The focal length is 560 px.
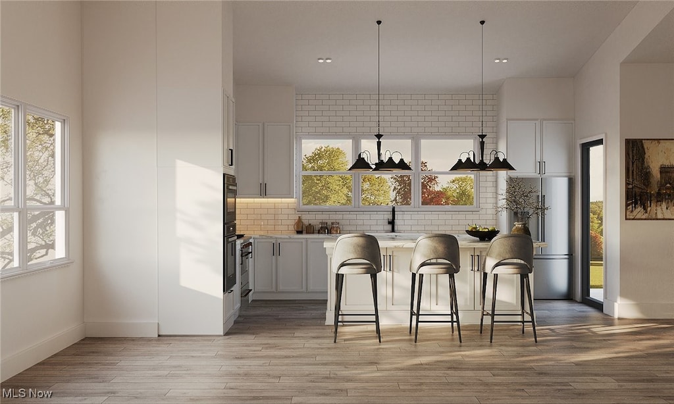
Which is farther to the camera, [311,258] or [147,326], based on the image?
[311,258]

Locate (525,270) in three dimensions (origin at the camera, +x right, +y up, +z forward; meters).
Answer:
(1.84, -0.67, 5.43)

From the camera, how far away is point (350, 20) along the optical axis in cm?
635

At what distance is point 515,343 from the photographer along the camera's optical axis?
5289 millimetres

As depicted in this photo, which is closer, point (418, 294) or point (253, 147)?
point (418, 294)

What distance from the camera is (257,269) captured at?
7930 millimetres

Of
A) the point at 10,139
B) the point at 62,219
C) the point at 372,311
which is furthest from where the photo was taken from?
the point at 372,311

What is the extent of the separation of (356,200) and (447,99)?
6.93ft

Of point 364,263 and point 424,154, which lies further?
point 424,154

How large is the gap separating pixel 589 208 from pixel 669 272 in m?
1.30

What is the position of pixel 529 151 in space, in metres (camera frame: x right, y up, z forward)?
(2.78, 0.73, 8.04)

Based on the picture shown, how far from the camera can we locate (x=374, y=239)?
5.35 metres

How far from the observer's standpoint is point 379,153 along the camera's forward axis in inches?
243

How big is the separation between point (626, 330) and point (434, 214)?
3344mm

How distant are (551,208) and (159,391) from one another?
5935 millimetres

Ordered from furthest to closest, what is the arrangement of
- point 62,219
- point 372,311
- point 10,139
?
point 372,311 → point 62,219 → point 10,139

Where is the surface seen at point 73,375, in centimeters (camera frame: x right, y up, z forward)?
(-203, -134, 429)

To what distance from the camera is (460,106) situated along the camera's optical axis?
8664mm

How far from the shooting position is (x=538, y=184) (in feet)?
25.9

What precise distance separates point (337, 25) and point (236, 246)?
2796 mm

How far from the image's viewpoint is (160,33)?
18.2ft

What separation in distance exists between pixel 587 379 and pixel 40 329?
4.44 m

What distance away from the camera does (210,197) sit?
18.2ft
